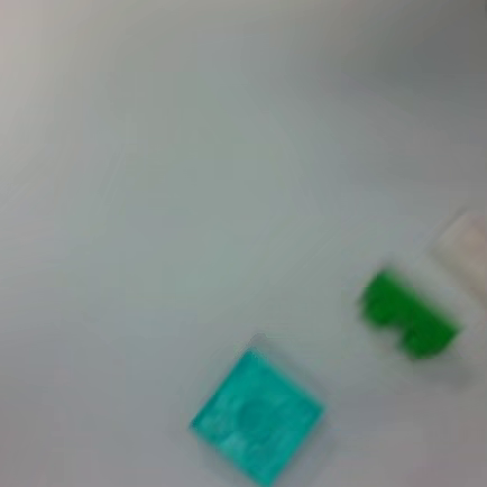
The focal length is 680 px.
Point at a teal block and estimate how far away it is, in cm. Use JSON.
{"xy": [256, 416], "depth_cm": 22.1}
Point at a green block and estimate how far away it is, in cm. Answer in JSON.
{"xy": [407, 316], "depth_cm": 22.3}
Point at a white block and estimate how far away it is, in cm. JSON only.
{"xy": [484, 260], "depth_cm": 23.4}
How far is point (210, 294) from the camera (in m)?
0.24
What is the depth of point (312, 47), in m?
0.26
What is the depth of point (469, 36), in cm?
26.0
